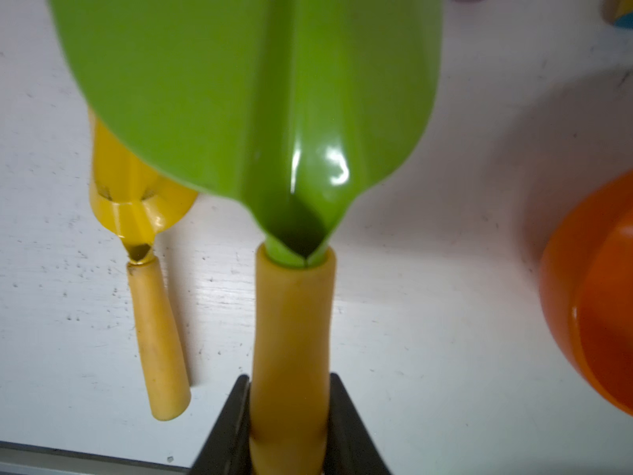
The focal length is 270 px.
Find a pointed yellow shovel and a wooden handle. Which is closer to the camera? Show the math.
Pointed yellow shovel: at (139, 202), depth ~ 13.7 cm
Wooden handle: at (163, 365), depth ~ 15.9 cm
Depths: 13.7 < 15.9
Answer: pointed yellow shovel
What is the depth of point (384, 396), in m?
0.18
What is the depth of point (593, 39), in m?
0.13
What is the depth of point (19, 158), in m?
0.17
